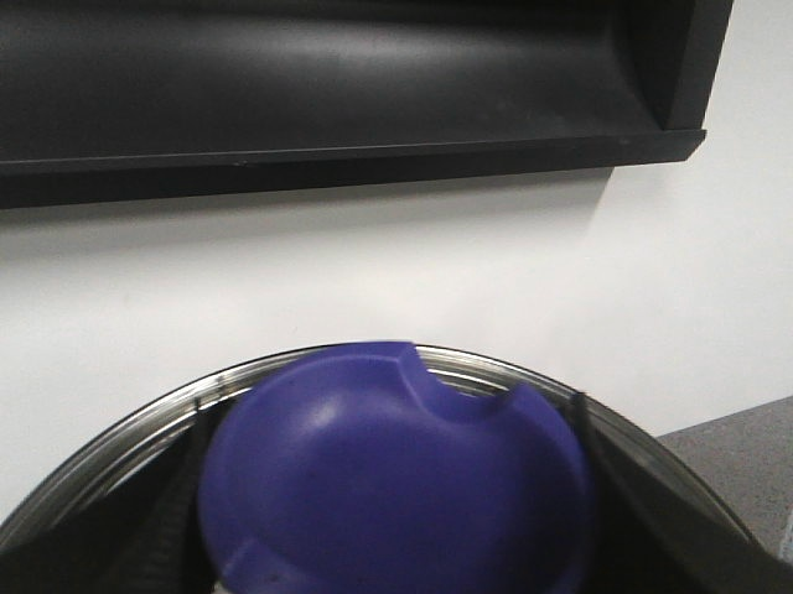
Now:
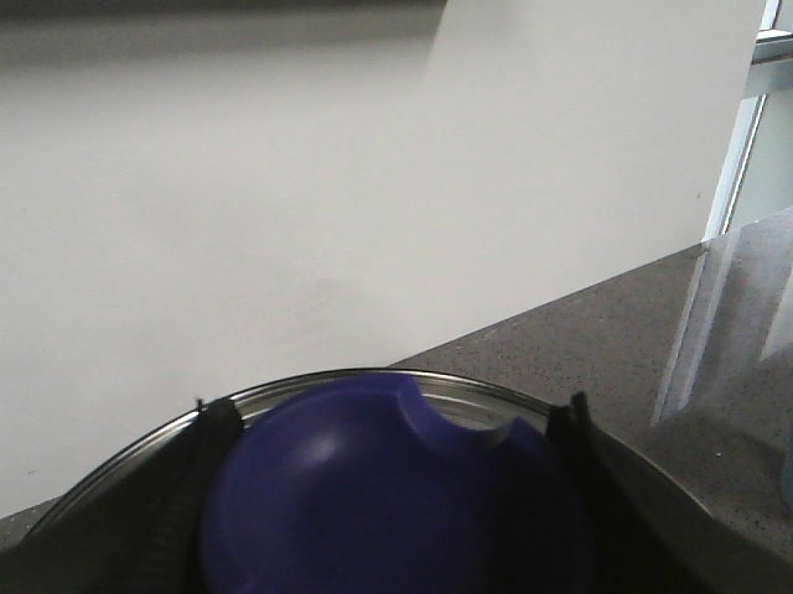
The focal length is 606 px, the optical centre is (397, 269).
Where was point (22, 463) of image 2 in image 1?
hidden
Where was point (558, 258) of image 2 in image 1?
[692, 390]
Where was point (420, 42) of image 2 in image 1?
[585, 211]
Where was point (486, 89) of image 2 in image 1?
[635, 245]
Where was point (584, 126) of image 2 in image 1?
[720, 276]
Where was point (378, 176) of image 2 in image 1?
[541, 312]
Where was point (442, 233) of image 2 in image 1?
[590, 361]
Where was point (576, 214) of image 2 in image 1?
[711, 352]
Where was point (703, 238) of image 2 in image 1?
out of view
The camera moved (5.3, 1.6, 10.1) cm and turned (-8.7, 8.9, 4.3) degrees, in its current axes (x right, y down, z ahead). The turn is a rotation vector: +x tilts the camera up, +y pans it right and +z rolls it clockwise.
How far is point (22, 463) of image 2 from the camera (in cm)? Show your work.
Match in image 1: hidden, so can't triangulate
Depth ≈ 36.4 cm
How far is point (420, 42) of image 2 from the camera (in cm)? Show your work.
Match in image 1: (585, 211)
Lens distortion: small
Without the rotation = (585, 211) rotated by (8.7, -8.9, -4.3) degrees = (481, 109)
Parallax in y = 109 - 42 = 67 px
Pixels from centre = 109 - 269 = -160 px
Depth = (focal length × move down - pixels from centre × move ahead) / parallax = (606 × 1.6 - (-160) × 10.1) / 67 = (969.6 - (-1616)) / 67 = 2585.6 / 67 = 38.6 cm
